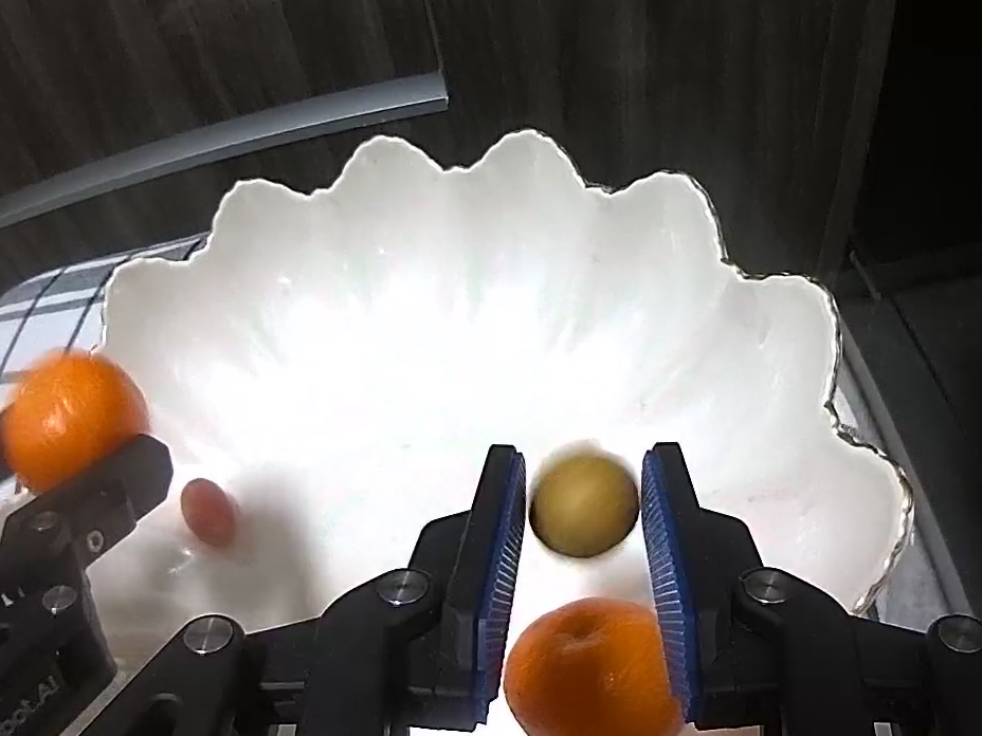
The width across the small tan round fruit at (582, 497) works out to 0.7 inches.
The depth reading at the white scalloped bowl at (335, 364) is 10.0 inches.
